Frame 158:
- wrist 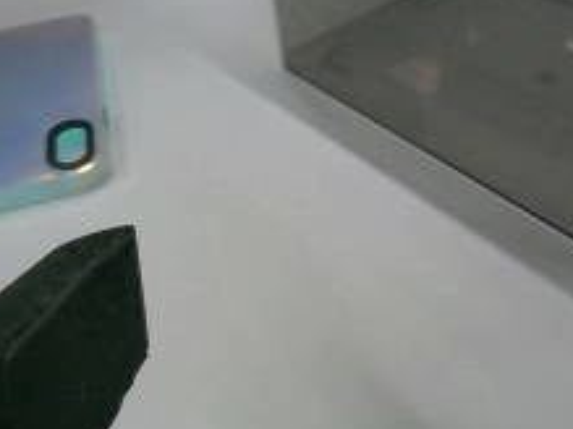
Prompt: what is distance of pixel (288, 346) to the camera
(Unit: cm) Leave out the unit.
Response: 18.0

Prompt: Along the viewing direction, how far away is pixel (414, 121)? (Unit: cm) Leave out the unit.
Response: 22.9

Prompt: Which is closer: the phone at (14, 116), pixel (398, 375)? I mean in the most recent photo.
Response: pixel (398, 375)

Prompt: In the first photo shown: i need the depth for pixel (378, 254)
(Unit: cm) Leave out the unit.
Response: 20.1

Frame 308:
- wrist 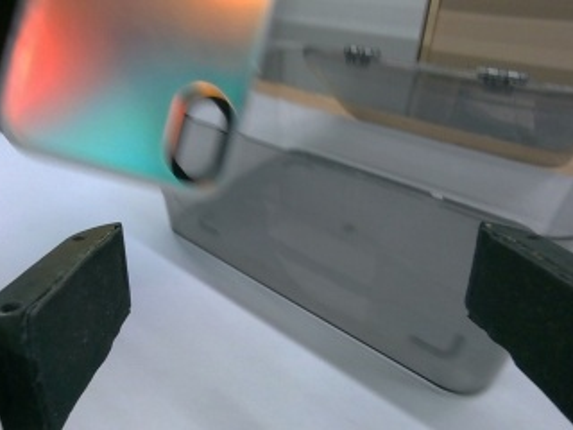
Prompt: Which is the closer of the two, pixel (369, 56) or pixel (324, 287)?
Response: pixel (324, 287)

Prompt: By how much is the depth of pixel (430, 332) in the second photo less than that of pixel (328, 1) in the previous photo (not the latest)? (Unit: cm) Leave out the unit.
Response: 5.9

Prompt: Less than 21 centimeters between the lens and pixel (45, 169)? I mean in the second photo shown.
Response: No.

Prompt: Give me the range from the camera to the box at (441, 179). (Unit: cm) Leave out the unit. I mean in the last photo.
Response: 32.6

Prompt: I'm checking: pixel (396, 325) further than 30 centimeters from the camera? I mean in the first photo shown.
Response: No.

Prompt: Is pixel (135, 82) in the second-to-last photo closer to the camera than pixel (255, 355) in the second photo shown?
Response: No.

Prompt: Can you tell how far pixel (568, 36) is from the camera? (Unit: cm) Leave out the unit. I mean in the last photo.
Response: 112.2

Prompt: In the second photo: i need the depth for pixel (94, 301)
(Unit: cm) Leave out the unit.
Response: 7.6

